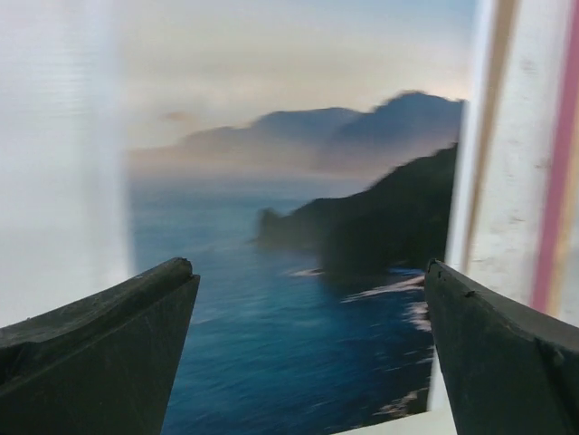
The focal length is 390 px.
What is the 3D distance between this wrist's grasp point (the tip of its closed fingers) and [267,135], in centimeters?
15.7

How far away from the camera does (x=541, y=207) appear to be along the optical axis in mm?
372

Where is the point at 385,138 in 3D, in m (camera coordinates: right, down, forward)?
(0.077, -0.063, 0.307)

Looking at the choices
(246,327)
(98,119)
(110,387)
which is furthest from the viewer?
(246,327)

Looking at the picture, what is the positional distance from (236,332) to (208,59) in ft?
0.660

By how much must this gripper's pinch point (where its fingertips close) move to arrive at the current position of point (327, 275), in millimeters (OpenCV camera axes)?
(25, 29, 173)

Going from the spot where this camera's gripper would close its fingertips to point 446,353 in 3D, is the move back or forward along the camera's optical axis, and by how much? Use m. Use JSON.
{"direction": "back", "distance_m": 0.031}

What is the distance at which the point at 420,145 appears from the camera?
12.46 inches

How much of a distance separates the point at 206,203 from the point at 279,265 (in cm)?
7.3

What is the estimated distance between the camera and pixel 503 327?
79 mm

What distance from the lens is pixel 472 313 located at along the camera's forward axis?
96mm

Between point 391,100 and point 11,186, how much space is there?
26.5cm

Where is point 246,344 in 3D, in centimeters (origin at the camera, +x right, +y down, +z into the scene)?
(-3.4, 10.2, 31.8)

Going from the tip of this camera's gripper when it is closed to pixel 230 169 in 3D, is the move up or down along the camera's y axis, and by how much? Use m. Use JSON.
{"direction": "up", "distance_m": 0.052}

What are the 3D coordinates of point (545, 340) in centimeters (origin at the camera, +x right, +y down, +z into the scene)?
(4.8, 2.3, 6.9)

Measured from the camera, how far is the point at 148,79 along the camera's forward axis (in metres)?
0.258

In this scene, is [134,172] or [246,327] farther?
[246,327]

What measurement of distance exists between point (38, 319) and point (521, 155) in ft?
1.269

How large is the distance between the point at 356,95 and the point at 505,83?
0.144m

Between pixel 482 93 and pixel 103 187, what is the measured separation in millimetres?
304

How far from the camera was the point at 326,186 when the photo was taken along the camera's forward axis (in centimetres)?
30.4

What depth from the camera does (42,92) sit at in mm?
246

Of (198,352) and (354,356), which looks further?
(354,356)

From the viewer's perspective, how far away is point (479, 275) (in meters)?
0.372

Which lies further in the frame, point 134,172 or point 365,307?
point 365,307

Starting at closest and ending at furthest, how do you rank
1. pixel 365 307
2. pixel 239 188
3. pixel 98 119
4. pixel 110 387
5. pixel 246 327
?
pixel 110 387, pixel 98 119, pixel 239 188, pixel 246 327, pixel 365 307

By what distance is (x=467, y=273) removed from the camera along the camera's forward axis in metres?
0.366
